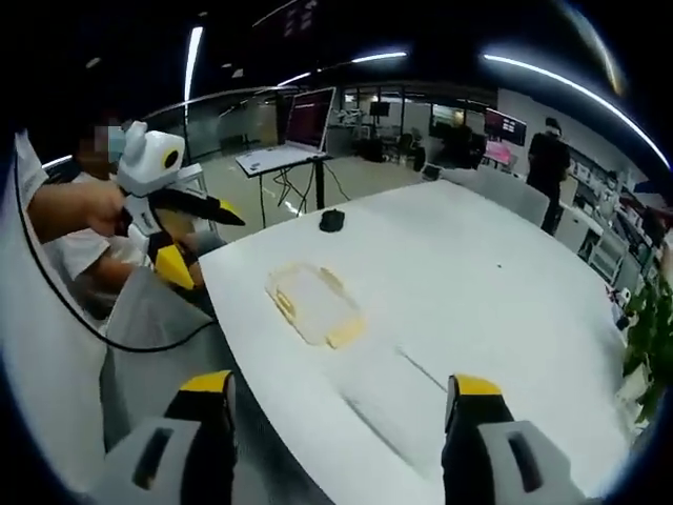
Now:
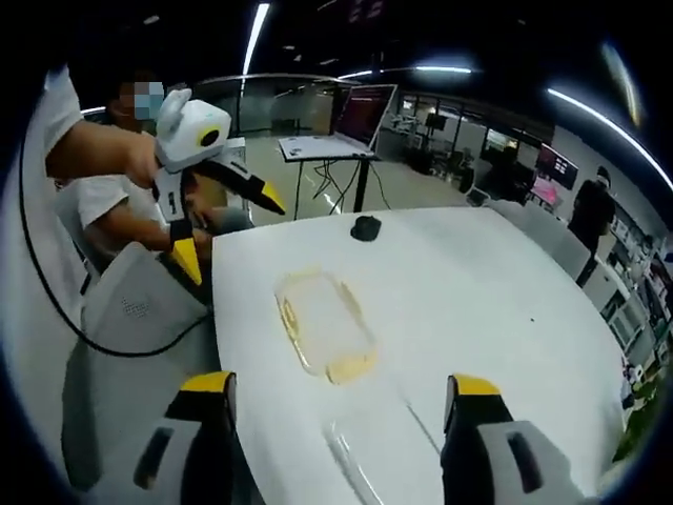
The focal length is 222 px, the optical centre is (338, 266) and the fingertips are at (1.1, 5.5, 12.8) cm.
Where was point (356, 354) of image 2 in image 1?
[348, 322]
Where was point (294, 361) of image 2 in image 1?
[296, 338]
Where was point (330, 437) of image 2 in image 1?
[341, 390]
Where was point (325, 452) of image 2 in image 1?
[340, 403]
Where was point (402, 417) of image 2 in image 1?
[399, 364]
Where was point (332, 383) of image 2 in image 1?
[333, 348]
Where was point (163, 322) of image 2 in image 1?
[175, 326]
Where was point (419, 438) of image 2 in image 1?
[418, 377]
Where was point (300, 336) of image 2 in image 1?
[297, 317]
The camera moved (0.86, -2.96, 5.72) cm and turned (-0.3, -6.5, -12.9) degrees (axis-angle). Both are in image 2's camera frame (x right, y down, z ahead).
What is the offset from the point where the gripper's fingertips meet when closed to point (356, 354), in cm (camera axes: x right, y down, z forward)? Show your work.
Same point in image 1: (348, 322)
Lens distortion: too large to triangulate
Estimated depth ≈ 28.8 cm
Right of the camera ≈ 2.6 cm
Down from the camera ≈ 12.0 cm
From the fingertips = (right, down, depth) - fingertips = (2.6, 12.0, 28.8) - (1.1, 5.5, 12.8) = (1.5, 6.5, 16.0) cm
Between the fingers? no
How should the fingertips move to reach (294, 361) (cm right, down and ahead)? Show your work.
Same point in image 1: (296, 338)
Lens distortion: too large to triangulate
Estimated depth ≈ 27.0 cm
Right of the camera ≈ -5.7 cm
Down from the camera ≈ 12.4 cm
From the fingertips = (right, down, depth) - fingertips = (-5.7, 12.4, 27.0) - (1.1, 5.5, 12.8) = (-6.8, 6.9, 14.2) cm
Between the fingers? no
